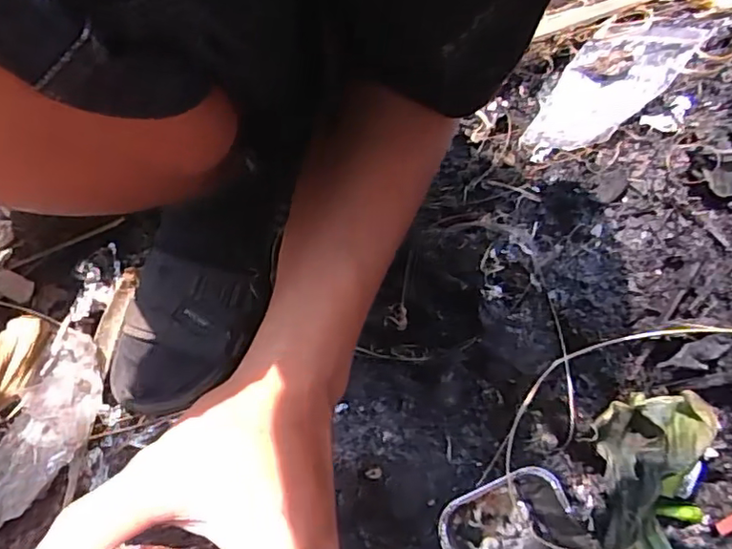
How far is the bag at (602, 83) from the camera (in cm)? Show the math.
Opposite edges: (534, 159), (696, 27)
Actual span ≈ 16.1 cm
Apparent span = √((696 − 534)² + (159 − 27)²) = 209 px
Focal length ≈ 590 px
Depth = focal length × actual span ÷ apparent span = 590 × 16.1 ÷ 209 = 45.4 cm
